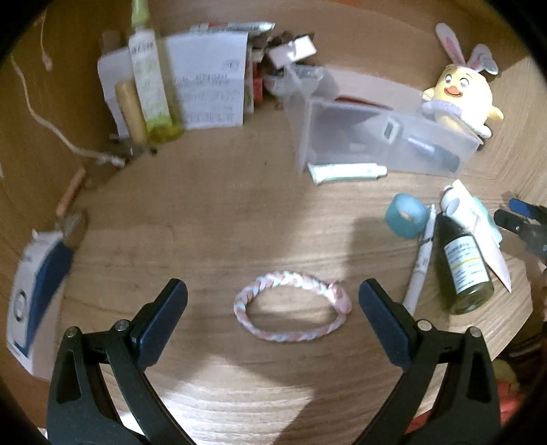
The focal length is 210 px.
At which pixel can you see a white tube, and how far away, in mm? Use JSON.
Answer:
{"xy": [345, 170], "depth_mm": 192}

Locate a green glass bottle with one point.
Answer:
(465, 267)

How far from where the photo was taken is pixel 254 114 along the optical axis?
11.44 inches

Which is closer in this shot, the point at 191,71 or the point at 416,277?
the point at 416,277

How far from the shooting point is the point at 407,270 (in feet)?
0.457

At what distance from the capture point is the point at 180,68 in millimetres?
194

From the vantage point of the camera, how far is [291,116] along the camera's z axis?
241mm

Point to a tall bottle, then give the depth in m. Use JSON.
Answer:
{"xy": [150, 79], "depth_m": 0.173}

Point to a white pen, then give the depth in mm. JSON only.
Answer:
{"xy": [422, 259], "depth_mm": 134}

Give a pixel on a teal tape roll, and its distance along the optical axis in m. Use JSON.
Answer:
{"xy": [406, 215], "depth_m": 0.153}

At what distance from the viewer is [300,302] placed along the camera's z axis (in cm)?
12.8

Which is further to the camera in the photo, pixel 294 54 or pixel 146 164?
pixel 294 54

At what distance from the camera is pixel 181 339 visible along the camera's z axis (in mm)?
110

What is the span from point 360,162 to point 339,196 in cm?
5.2

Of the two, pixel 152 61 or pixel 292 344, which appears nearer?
pixel 292 344

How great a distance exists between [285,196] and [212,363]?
0.144 metres

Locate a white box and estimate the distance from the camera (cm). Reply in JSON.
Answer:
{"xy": [212, 89], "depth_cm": 22.6}

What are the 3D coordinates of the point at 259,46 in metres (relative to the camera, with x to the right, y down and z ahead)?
(-0.019, -0.243, 0.217)

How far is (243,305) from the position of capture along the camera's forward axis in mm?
123

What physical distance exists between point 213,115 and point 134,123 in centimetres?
11.2

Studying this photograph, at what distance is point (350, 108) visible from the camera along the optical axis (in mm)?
147

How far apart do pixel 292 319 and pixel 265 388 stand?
0.047 meters

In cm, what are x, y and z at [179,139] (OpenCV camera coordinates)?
(-12.8, -11.2, 25.1)
